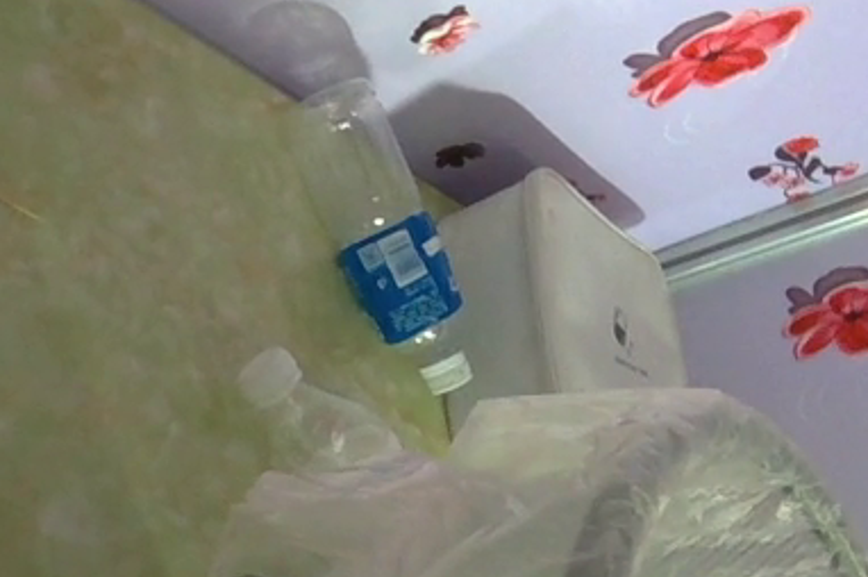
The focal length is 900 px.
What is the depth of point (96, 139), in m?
0.464
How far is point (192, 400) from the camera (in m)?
0.465
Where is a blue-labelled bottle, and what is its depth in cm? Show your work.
Location: (391, 257)
Edges: (320, 92), (449, 390)
Span in the image = √((449 − 320)² + (390 − 92)²) = 325 px
True span ≈ 20.8 cm
Distance from the camera = focal length × true span / span in the image = 900 × 20.8 / 325 = 57.6 cm
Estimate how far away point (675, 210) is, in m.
0.834
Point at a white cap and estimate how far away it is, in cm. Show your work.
Location: (271, 375)
Edges: (245, 397), (292, 358)
Span in the image = √((292 − 245)² + (397 − 358)²) = 61 px
True span ≈ 3.3 cm
Distance from the camera = focal length × true span / span in the image = 900 × 3.3 / 61 = 48.7 cm
